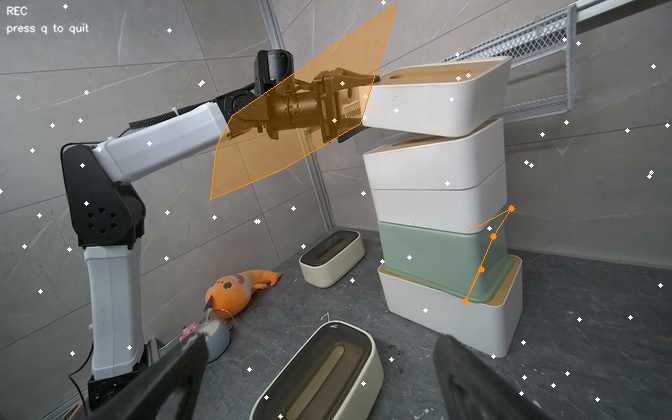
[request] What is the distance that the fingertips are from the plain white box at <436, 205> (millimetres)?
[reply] 292 millimeters
